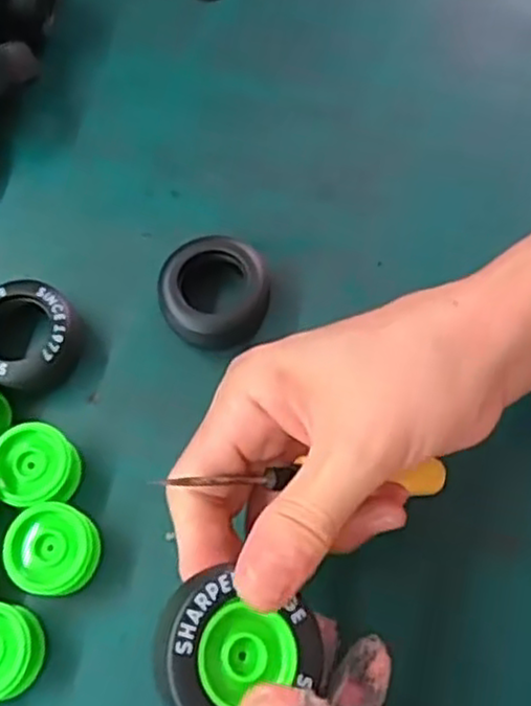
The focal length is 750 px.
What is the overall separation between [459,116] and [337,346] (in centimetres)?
20.9

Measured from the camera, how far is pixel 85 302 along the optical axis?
0.347m

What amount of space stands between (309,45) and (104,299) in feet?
0.616

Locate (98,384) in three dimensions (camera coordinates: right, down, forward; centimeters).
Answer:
(-7.5, 1.4, 33.4)

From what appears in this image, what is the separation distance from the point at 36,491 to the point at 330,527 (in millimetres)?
130

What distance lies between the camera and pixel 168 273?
0.332 m

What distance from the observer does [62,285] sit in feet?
1.149

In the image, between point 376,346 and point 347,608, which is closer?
point 376,346

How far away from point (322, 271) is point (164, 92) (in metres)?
0.136

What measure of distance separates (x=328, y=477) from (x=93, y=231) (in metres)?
0.196

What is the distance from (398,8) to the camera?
1.358ft

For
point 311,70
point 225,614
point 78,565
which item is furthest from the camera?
point 311,70

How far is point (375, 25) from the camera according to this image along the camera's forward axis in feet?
1.350

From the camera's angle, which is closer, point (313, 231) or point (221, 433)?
point (221, 433)

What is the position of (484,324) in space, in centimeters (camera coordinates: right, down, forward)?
(6.9, -0.9, 23.9)

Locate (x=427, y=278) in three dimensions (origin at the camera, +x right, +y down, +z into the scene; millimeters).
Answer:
(76, -35, 355)

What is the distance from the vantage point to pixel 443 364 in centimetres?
23.2

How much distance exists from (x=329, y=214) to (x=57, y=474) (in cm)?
17.9

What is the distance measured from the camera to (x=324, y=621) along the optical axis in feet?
0.846

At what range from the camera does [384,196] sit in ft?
1.232

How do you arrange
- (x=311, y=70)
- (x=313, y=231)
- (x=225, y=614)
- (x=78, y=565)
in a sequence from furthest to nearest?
(x=311, y=70) → (x=313, y=231) → (x=78, y=565) → (x=225, y=614)

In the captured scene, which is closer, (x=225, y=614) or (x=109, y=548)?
(x=225, y=614)

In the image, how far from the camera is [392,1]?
415 mm
